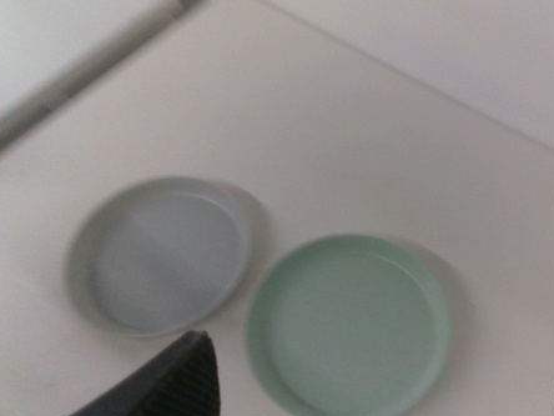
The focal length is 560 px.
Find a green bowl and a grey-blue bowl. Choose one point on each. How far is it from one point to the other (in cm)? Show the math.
Green bowl: pixel (349, 327), depth ≈ 52.2 cm
Grey-blue bowl: pixel (164, 254), depth ≈ 58.1 cm
Difference across the image ≈ 20.2 cm
Depth difference = 58.1 - 52.2 = 5.9 cm
Straight-line distance = √(difference across the image² + depth difference²) = √(20.2² + 5.9²) = 21.0 cm
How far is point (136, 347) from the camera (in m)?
0.528
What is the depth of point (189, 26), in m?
0.788
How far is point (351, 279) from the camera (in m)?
0.551
